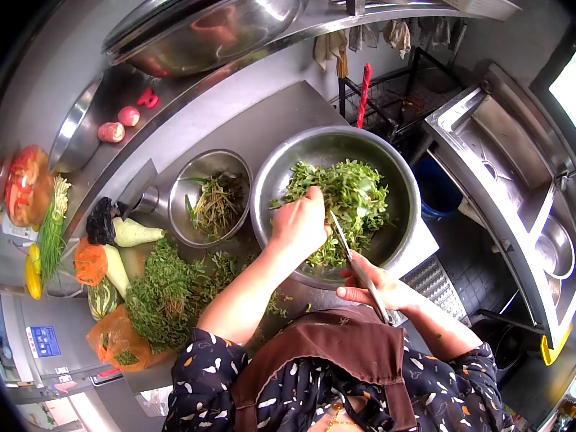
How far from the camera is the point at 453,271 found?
115.3cm

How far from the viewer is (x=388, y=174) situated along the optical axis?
0.54 metres

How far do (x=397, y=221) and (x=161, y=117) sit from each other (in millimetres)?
560

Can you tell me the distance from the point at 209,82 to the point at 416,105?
0.98m

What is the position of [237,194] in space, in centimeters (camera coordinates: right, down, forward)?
(-15.0, -6.5, 64.6)

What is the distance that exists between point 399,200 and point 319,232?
30.0 cm

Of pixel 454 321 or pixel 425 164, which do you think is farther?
pixel 425 164

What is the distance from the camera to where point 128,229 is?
0.66 metres

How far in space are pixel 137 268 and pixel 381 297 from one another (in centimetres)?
90.9

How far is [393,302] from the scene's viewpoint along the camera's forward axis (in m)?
0.28

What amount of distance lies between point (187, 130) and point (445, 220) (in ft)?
4.55

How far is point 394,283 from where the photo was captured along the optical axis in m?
0.29

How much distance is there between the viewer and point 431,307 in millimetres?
269

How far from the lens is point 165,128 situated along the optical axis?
23.97 inches

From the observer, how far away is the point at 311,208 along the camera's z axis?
0.32m

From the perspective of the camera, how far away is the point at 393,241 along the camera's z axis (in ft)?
1.56

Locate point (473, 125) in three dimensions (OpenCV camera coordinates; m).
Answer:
(0.900, -0.473, 0.733)

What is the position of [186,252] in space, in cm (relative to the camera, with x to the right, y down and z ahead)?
(-35.1, 11.9, 69.9)

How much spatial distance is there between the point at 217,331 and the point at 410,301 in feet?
0.93
